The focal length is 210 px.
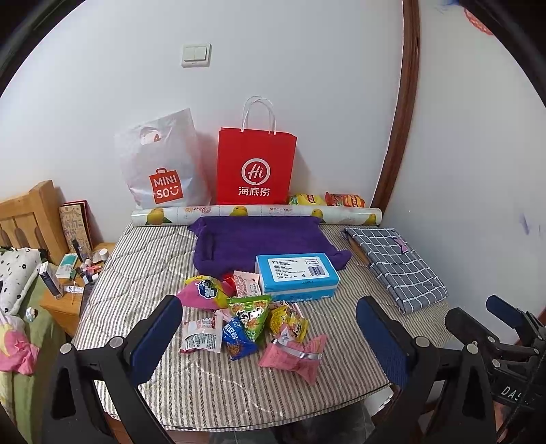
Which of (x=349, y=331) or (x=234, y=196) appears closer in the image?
(x=349, y=331)

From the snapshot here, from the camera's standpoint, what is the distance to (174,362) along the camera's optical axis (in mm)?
261

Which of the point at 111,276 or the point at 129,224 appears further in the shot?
the point at 129,224

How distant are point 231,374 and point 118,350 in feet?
0.869

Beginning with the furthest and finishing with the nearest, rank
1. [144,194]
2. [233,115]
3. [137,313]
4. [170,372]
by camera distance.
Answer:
[233,115] → [144,194] → [137,313] → [170,372]

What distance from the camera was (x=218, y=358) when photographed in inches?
11.22

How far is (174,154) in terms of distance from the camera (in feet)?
1.582

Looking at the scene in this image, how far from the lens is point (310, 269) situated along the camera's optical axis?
40.8cm

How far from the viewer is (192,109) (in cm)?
54.2

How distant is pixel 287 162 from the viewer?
60.3 cm

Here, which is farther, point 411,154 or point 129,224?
point 411,154

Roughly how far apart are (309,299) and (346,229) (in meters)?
0.310

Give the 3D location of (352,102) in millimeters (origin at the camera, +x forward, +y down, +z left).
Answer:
(618, -499, -309)

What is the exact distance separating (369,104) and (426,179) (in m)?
0.361

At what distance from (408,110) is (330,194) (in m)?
0.521

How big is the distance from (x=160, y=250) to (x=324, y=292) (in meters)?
0.404

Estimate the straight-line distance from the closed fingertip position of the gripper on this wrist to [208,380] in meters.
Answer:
0.232

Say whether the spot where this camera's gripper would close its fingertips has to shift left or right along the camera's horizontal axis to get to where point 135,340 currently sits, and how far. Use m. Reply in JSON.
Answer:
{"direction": "left", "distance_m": 0.054}

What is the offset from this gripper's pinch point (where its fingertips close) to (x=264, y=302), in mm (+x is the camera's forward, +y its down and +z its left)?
(185, 66, 8)

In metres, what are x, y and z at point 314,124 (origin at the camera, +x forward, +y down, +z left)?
(0.652, -0.398, -0.158)

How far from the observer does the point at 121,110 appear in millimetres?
467

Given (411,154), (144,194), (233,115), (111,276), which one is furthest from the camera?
(411,154)

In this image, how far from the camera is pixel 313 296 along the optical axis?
407 millimetres

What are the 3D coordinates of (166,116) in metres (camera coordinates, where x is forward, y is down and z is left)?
(0.404, -0.294, 0.253)

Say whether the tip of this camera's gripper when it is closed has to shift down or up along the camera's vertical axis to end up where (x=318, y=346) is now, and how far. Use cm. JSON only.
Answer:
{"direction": "down", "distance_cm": 12.7}

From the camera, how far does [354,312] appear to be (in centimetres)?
39.3

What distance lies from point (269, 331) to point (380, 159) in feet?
2.701
